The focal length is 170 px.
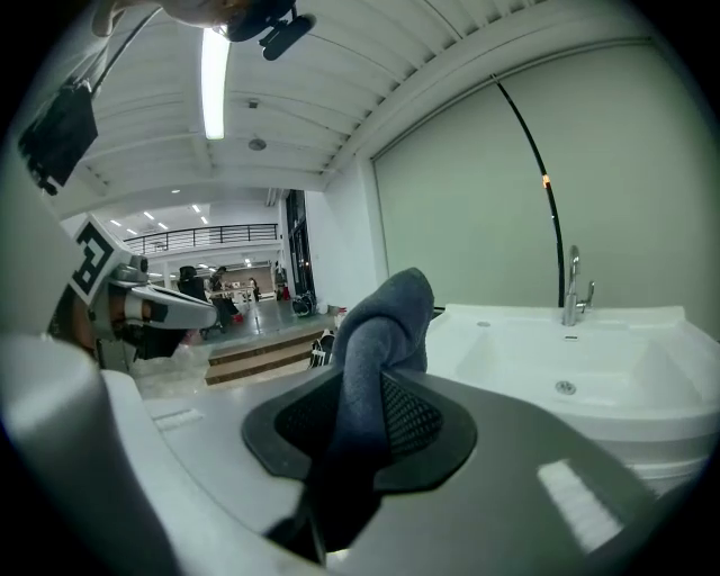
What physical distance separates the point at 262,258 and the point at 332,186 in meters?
4.737

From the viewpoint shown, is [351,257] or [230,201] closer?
[351,257]

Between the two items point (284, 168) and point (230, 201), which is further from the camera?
point (230, 201)

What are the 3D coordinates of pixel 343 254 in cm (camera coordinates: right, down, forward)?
(-31.7, -43.0, 249.8)

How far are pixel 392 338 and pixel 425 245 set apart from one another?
5.341 ft

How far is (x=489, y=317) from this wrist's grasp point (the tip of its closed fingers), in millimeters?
685

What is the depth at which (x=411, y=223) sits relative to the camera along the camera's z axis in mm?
1670

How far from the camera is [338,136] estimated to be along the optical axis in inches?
69.58

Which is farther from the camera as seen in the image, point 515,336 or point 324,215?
point 324,215

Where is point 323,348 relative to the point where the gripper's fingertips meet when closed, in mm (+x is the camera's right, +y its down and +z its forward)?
(-349, 504, 1269)

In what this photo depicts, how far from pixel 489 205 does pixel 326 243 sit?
2482mm

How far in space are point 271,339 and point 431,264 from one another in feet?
7.098

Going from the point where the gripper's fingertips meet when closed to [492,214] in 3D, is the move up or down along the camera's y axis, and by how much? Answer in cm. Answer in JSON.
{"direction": "up", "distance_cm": 57.0}

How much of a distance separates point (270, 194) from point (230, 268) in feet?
9.904

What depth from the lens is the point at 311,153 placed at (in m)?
1.998

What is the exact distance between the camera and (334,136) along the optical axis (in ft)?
5.749

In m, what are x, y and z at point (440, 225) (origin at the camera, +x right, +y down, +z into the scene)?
(0.683, -0.524, 1.410)

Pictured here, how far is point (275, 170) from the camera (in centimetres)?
211.9

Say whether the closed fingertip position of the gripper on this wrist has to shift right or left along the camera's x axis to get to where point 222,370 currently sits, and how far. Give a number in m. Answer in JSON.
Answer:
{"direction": "left", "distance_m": 1.577}

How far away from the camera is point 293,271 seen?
17.882ft

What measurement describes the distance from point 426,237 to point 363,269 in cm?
90.1

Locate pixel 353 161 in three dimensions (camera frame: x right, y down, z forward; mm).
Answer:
(-149, -1642, 1980)

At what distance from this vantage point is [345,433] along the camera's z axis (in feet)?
0.278

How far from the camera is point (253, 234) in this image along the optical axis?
18.020 feet

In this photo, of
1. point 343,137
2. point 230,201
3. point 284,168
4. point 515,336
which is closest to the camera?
point 515,336

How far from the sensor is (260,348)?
1835 millimetres

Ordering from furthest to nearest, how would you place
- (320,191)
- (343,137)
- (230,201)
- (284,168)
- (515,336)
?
(230,201)
(320,191)
(284,168)
(343,137)
(515,336)
